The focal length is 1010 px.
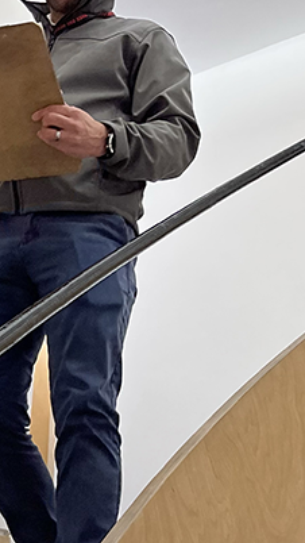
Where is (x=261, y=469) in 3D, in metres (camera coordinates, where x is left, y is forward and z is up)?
(-0.17, 1.55, -0.30)

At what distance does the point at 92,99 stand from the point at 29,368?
55 centimetres

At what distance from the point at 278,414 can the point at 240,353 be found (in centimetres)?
229

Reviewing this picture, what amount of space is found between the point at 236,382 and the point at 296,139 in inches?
38.9

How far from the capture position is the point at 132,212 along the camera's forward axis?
6.61 feet

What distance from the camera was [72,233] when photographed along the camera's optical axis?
1908mm

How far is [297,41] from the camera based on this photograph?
4240mm

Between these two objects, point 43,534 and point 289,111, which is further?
point 289,111

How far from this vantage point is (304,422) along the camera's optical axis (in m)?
1.70

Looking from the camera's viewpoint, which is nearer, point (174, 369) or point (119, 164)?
point (119, 164)

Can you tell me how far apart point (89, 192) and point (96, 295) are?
0.77 ft

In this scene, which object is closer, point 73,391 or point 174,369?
point 73,391

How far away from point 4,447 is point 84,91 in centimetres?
73

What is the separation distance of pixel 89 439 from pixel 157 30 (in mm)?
904

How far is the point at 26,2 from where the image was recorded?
2.15 meters

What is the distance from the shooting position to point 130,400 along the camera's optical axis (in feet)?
13.4

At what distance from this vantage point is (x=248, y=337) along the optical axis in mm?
3912

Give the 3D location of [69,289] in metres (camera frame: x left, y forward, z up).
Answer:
(0.10, 1.23, -0.02)

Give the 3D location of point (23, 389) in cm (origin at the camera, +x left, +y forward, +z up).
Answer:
(26, 201, -24)

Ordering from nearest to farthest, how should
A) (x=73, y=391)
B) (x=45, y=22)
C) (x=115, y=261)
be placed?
(x=115, y=261) → (x=73, y=391) → (x=45, y=22)

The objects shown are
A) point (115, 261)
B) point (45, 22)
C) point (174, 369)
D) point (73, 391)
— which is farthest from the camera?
point (174, 369)

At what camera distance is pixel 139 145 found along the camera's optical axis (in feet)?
6.18

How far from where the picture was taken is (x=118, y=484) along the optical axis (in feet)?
5.46
